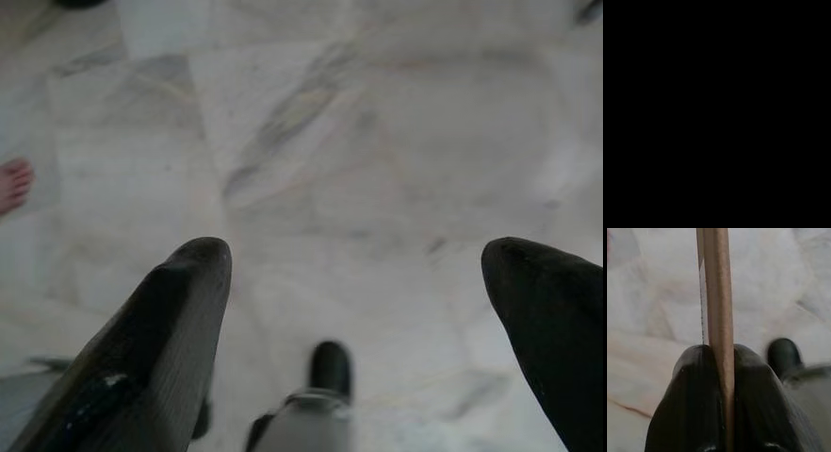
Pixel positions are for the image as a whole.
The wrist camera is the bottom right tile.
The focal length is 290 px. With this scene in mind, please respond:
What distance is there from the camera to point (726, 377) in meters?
0.07

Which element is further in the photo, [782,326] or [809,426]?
[782,326]

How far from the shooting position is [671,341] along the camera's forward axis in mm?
663

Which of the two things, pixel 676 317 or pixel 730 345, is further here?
pixel 676 317

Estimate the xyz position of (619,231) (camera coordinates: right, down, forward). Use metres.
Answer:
(-0.242, -0.263, 0.672)

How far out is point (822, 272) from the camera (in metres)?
0.60

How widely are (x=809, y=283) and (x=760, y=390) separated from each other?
58.6 cm

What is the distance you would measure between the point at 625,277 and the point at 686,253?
0.16 meters

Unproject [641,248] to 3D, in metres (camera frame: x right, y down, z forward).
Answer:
(-0.185, -0.219, 0.665)

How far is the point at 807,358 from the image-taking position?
61.8 cm

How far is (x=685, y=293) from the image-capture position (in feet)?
2.14

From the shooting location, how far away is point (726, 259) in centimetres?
7.1

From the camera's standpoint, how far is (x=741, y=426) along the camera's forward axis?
0.06 m

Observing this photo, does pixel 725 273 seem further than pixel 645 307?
No

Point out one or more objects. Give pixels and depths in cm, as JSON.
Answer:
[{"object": "thin brown cardboard strip", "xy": [713, 256], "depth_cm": 7.2}]

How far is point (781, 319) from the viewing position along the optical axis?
0.62 m

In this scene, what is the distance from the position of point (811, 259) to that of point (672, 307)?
31.7cm

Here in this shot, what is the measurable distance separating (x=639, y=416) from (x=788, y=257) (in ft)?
1.64
